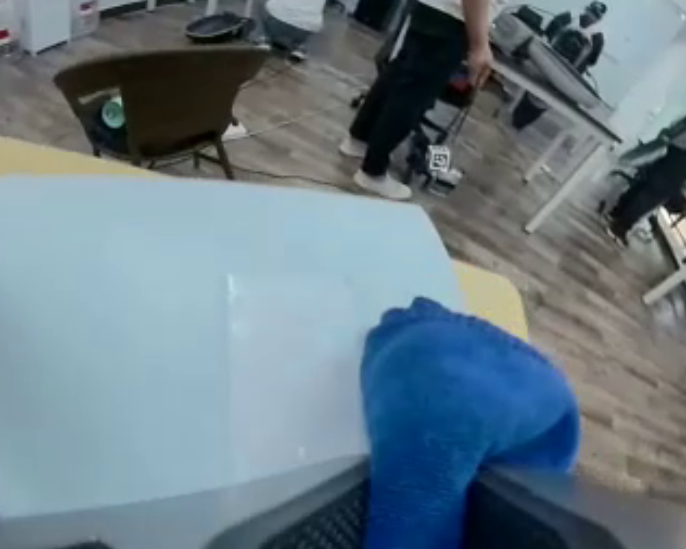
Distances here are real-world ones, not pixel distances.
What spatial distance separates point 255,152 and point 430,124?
1.218 metres

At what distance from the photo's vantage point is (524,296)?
55.97 inches

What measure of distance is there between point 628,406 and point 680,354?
1.071 metres

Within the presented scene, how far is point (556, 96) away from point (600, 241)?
4.897ft

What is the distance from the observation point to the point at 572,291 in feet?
5.099

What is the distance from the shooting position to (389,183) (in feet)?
5.435

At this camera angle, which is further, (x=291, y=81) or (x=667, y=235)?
(x=667, y=235)

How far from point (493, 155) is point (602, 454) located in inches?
90.12

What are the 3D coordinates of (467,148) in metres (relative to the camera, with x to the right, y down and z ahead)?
(0.917, -0.985, 2.294)

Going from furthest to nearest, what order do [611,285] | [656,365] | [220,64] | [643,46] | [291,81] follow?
[643,46], [291,81], [611,285], [656,365], [220,64]

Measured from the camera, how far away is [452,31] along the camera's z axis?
42.38 inches

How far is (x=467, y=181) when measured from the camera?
196.9cm

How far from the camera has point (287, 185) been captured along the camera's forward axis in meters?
1.487

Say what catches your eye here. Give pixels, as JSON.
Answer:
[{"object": "sheet", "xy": [120, 343]}, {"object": "cloth", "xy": [435, 495]}]

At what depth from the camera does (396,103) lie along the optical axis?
1.366 m

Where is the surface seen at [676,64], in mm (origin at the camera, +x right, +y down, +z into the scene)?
(4240, -3048, 2527)

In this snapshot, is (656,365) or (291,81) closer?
(656,365)

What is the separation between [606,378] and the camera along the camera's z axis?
3.984ft
